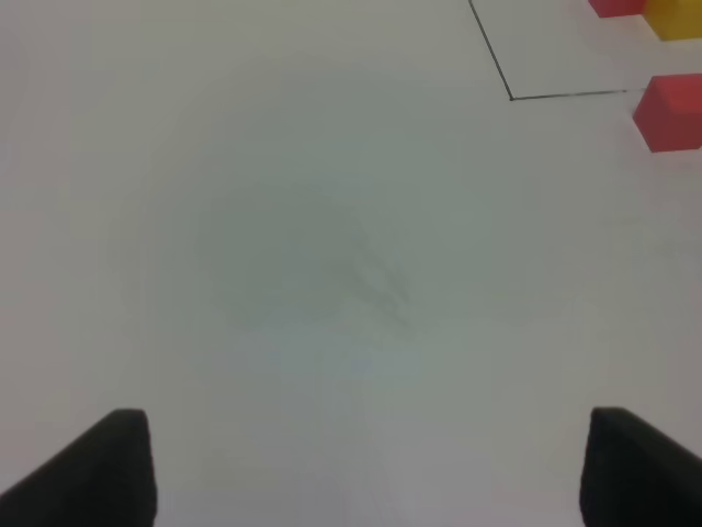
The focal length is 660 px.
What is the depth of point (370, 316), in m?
0.407
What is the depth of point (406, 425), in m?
0.368
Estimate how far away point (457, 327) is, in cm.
40.8
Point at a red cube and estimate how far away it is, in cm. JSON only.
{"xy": [669, 112], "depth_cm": 49.4}
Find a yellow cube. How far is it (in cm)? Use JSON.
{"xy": [674, 19], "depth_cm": 58.6}
